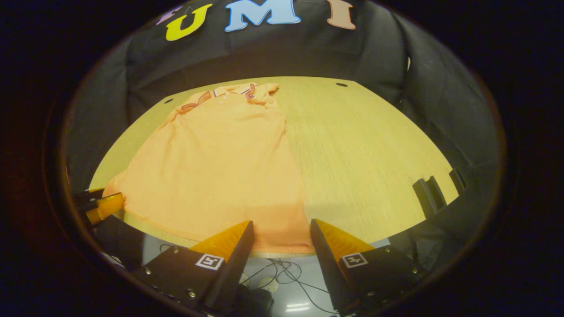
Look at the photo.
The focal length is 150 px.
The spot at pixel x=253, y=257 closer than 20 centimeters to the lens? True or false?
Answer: True.
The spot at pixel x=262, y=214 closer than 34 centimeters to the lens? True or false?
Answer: True.
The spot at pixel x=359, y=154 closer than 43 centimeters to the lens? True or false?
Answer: True.
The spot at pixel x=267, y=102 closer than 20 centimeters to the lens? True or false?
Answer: False.
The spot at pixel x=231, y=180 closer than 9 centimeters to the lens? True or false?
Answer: False.
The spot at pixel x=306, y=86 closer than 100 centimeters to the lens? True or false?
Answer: True.
